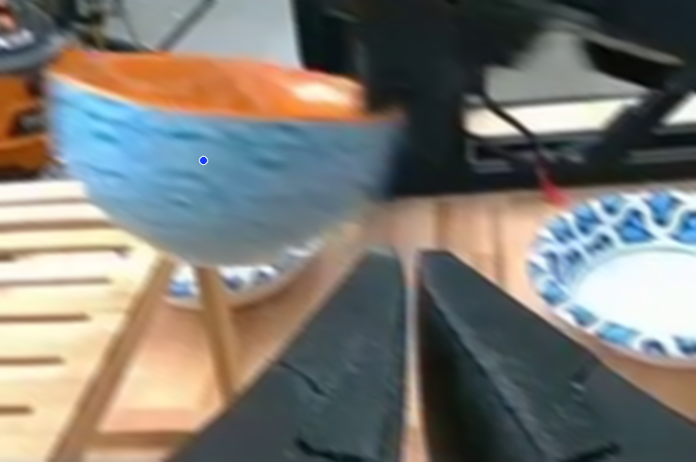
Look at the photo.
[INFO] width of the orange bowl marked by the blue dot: 10.6 centimetres.
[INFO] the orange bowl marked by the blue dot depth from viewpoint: 24.8 centimetres.
